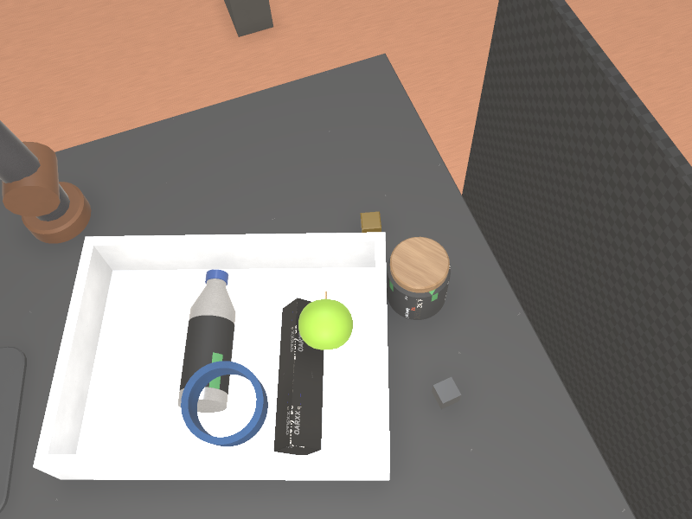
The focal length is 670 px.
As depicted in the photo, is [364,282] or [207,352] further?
[364,282]

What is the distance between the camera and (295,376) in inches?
31.72

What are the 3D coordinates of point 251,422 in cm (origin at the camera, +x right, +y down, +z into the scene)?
(-10.4, 18.0, 73.8)

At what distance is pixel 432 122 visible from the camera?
6.055ft

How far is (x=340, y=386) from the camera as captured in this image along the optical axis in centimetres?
85.4

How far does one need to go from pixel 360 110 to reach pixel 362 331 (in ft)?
1.26

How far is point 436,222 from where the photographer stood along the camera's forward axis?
3.174 ft

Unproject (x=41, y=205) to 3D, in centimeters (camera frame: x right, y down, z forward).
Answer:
(-41.1, -7.3, 90.6)

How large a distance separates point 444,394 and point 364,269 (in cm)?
21.1

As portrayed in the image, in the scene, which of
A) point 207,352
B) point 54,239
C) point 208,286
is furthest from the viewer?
point 54,239

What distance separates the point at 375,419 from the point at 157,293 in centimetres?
34.9

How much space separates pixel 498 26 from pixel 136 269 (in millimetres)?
736

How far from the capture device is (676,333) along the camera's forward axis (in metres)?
0.95

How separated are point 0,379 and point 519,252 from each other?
0.99 metres

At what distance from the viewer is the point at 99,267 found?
907 millimetres

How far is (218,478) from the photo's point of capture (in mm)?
801

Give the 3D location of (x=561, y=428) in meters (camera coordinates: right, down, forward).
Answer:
(0.264, 0.207, 0.819)

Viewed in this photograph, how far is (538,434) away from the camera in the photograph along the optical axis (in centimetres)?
81.7

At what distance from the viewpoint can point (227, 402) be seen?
82.4 centimetres

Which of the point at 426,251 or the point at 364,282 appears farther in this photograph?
the point at 364,282

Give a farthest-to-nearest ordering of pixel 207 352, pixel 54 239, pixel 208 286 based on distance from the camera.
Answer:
1. pixel 54 239
2. pixel 208 286
3. pixel 207 352

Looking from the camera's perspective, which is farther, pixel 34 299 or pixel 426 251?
pixel 34 299

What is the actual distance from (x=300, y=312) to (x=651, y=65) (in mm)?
1540
